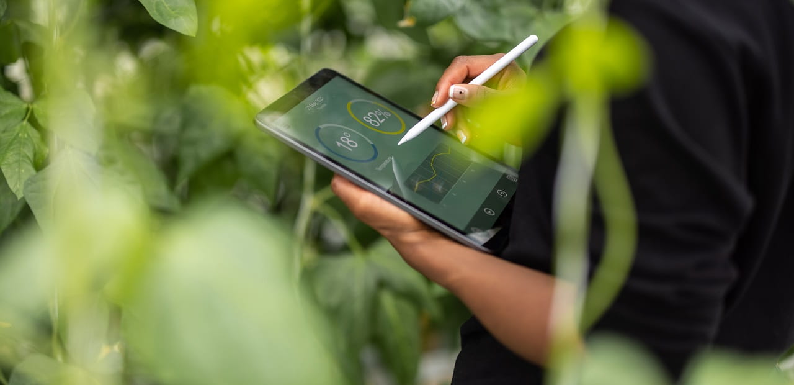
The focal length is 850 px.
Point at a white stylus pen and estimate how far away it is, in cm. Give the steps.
Position in the image: (475, 81)
Endpoints: (397, 144), (536, 36)
Size in pixels = √((536 - 397)² + (144 - 36)²) = 176 px
Real size ≈ 14.5 cm
Distance from the camera = focal length × real size / size in pixels = 850 × 14.5 / 176 = 70.0 cm
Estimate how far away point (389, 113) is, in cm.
79.7
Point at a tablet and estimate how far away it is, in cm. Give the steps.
Position in the image: (391, 166)
Endpoints: (281, 97), (507, 218)
Size in pixels = √((507 - 281)² + (218 - 97)²) = 256 px
Real size ≈ 22.9 cm
Distance from the camera = focal length × real size / size in pixels = 850 × 22.9 / 256 = 76.0 cm
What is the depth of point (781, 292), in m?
0.619
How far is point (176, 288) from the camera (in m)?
0.317
